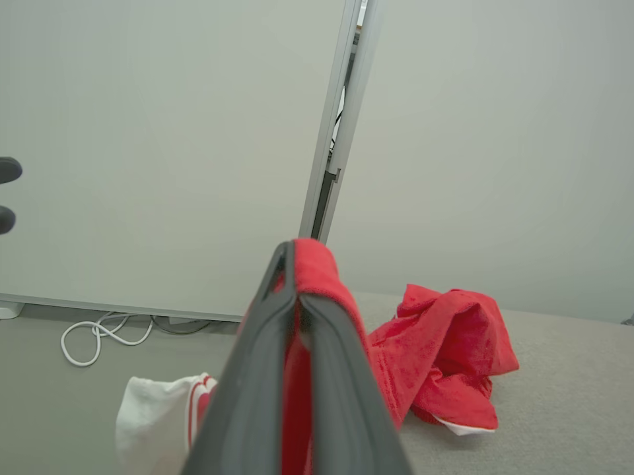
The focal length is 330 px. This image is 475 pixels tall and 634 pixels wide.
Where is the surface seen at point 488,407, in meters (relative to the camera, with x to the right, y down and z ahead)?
(0.145, 0.144, 0.277)

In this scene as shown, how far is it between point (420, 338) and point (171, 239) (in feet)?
2.04

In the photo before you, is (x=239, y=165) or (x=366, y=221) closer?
(x=239, y=165)

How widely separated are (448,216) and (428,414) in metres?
0.60

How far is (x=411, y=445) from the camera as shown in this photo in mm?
273

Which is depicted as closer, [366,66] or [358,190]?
[366,66]

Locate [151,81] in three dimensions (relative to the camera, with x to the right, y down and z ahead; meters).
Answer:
(-0.322, -0.304, 0.604)

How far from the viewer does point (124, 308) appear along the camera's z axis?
2.564ft

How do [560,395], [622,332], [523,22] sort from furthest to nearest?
[523,22] > [622,332] > [560,395]

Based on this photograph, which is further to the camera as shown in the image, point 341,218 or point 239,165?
point 341,218

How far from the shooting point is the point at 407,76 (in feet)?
2.18

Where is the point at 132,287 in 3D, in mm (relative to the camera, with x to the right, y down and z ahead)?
(-451, 122, 764)

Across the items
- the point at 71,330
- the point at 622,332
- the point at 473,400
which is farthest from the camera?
the point at 71,330

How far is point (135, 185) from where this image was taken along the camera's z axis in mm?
674

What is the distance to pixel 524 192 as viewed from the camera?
80.3 cm

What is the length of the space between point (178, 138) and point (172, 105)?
66 mm

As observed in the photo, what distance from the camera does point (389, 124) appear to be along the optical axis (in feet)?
2.30

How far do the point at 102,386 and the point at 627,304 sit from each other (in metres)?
1.46

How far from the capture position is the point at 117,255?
0.73m

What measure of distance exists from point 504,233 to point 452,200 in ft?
0.59

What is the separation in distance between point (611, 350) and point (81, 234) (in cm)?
100.4

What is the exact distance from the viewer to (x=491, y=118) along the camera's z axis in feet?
2.36

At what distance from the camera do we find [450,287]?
0.89m
